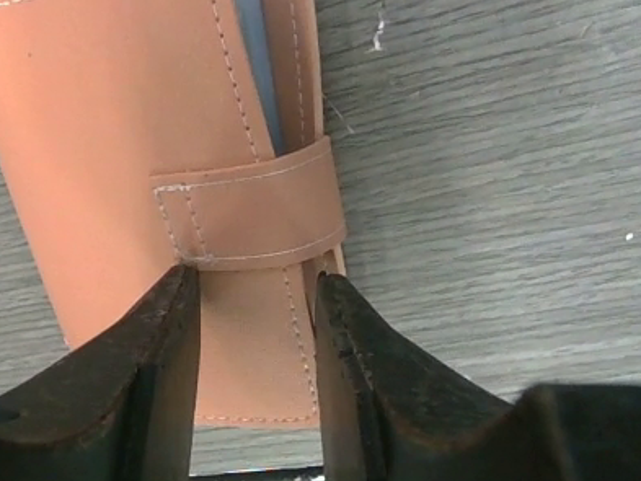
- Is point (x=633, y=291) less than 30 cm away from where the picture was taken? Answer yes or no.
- Yes.
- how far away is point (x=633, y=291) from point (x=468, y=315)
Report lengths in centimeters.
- 3.7 cm.
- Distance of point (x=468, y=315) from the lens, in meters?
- 0.177 m.
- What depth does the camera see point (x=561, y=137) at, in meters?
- 0.154 m.
